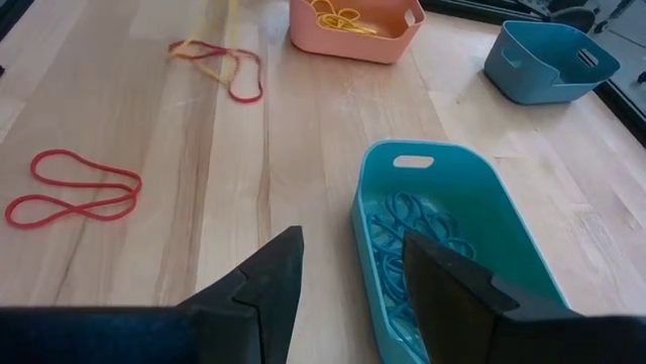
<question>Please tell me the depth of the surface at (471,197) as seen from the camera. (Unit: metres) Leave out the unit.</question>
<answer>0.252</answer>
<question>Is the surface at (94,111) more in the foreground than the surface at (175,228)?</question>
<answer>no</answer>
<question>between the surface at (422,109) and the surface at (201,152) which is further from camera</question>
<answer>surface at (422,109)</answer>
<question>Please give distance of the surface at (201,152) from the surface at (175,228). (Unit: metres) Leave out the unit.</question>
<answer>0.069</answer>
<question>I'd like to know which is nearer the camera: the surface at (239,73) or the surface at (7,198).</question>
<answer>surface at (7,198)</answer>
